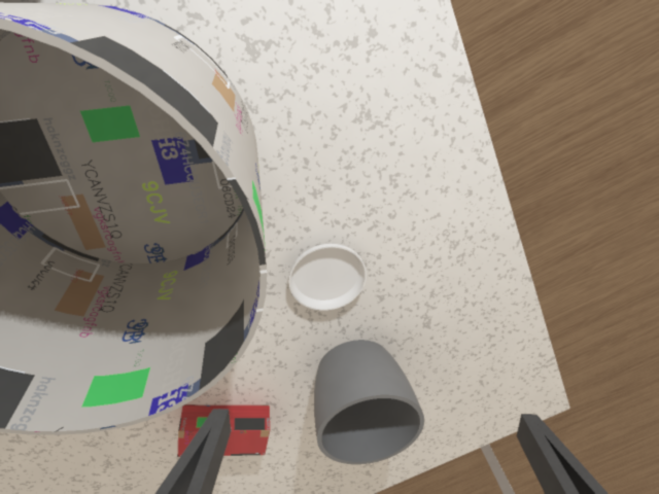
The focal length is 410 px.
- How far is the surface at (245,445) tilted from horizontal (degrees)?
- ~0 degrees
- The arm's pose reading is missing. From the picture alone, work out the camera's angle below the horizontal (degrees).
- ~57 degrees
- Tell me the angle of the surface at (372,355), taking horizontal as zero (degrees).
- ~80 degrees
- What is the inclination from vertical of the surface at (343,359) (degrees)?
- ~10 degrees
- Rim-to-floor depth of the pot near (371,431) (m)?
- ~0.074 m
